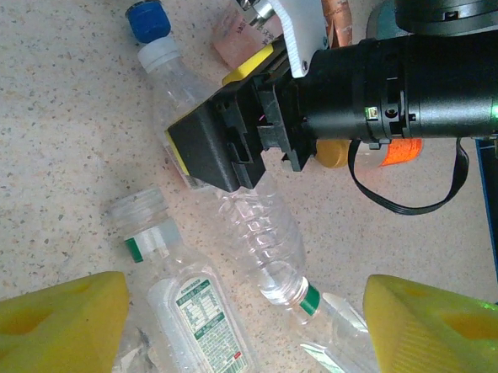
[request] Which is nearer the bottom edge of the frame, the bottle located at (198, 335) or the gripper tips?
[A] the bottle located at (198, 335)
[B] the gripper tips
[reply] [A] the bottle located at (198, 335)
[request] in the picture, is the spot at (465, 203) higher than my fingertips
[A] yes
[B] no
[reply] [A] yes
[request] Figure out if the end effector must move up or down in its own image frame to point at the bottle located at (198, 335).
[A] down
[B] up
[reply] [A] down
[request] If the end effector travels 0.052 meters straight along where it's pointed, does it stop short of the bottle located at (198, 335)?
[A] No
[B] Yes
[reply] [B] Yes
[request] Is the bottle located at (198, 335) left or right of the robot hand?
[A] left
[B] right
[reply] [A] left
